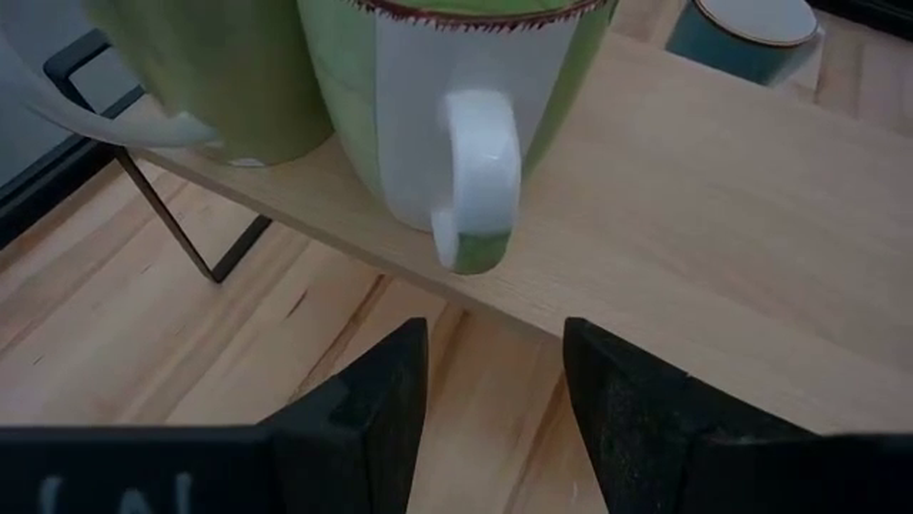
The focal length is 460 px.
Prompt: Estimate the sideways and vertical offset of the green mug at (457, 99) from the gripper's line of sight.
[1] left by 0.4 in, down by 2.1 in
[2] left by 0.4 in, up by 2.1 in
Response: 2

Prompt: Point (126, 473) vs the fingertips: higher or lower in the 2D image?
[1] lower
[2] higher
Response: 1

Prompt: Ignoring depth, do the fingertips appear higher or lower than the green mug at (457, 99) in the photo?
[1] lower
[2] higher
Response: 1

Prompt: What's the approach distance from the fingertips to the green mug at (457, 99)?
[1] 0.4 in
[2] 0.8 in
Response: 2

